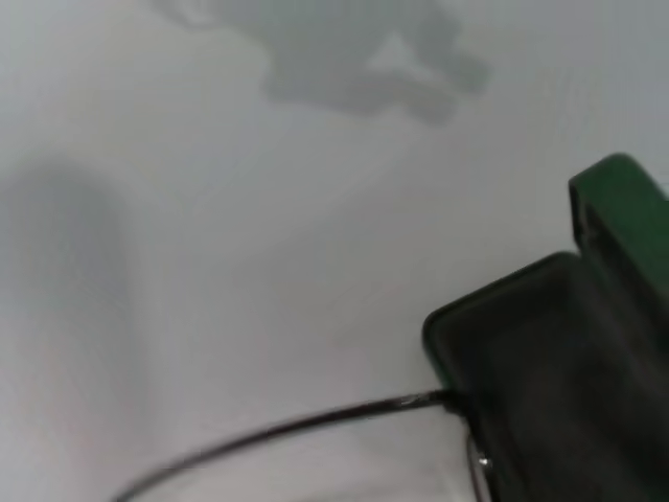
The camera's distance to the surface at (541, 118) comes out to 247 mm.
The surface at (647, 468) is at a depth of 193 mm.
distance from the surface at (599, 432) to the surface at (42, 149) is roughly 234 mm
Between the surface at (599, 432) and the surface at (22, 228), the object deeper in the scene is the surface at (22, 228).
The surface at (567, 255) appears at a camera distance of 221 mm.
Along the camera's viewing axis, the surface at (42, 149) is 262 mm out.
